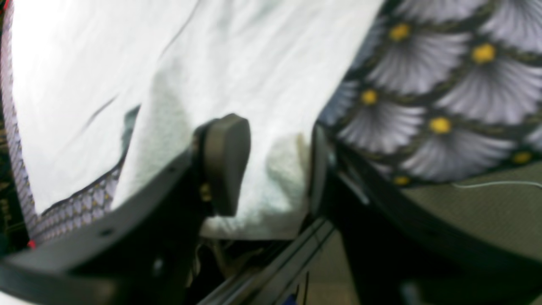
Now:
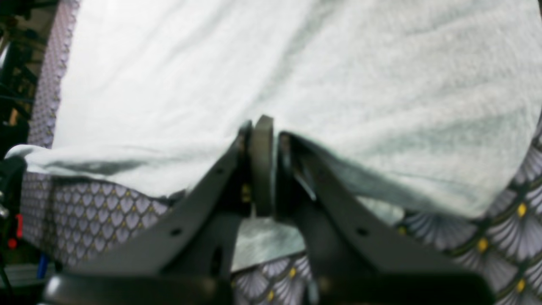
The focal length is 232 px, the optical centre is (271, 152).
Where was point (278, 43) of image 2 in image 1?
out of view
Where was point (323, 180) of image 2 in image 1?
on the gripper
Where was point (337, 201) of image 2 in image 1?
on the gripper
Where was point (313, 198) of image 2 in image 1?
on the gripper
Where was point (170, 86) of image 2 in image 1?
out of view
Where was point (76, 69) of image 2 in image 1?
out of view
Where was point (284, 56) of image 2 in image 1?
out of view
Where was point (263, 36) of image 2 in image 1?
out of view
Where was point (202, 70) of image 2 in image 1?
out of view
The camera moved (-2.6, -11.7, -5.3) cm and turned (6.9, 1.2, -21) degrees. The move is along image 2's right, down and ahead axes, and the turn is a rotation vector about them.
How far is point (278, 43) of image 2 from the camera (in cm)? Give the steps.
Same point in image 1: out of view, so can't triangulate
Depth ~ 21.2 cm
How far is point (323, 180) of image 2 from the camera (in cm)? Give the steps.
Same point in image 1: it moves with the camera, so can't triangulate
Depth ~ 8.1 cm
